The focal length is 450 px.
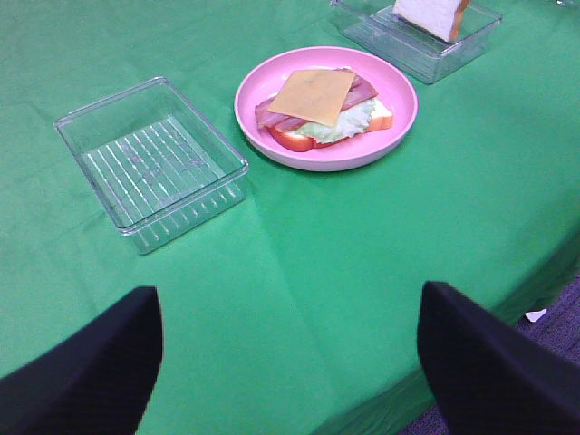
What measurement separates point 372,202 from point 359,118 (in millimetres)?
106

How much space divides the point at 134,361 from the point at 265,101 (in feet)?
1.542

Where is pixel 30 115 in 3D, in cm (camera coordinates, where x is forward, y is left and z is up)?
(57.2, 32.7, 10.4)

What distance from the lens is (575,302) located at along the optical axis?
112.0 centimetres

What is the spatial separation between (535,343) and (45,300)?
0.414m

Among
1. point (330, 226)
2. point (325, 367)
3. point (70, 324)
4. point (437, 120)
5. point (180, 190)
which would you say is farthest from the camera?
point (437, 120)

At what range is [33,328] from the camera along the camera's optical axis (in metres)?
0.384

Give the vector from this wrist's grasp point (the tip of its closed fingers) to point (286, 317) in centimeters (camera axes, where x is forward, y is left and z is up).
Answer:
(26.1, 0.1, -7.0)

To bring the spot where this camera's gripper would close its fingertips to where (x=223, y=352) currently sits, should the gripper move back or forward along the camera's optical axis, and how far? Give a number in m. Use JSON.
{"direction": "forward", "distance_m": 0.244}

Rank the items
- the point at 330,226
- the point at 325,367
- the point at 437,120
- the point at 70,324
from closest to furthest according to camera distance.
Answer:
the point at 325,367
the point at 70,324
the point at 330,226
the point at 437,120

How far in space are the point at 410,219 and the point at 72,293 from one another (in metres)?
0.323

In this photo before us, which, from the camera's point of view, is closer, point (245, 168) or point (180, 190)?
point (245, 168)

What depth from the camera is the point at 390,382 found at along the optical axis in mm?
351

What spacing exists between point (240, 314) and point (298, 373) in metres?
0.071

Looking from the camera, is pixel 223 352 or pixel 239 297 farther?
pixel 239 297

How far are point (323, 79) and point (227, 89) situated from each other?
5.29 inches

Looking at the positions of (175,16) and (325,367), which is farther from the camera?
(175,16)

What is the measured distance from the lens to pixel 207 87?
0.595 metres

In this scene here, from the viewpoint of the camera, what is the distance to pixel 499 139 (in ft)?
1.682

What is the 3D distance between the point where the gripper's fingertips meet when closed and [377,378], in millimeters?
263

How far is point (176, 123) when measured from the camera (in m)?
0.548

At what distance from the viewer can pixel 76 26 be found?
28.02 inches

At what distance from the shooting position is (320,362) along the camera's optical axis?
1.170 ft

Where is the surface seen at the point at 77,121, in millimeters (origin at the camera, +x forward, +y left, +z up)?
(496, 232, 83)

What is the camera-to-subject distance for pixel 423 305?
11.7 cm

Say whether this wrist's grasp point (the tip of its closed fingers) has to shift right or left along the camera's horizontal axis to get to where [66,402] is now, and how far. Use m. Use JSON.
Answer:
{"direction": "left", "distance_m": 0.035}

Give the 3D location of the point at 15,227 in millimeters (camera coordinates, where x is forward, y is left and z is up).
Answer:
(454, 274, -30)
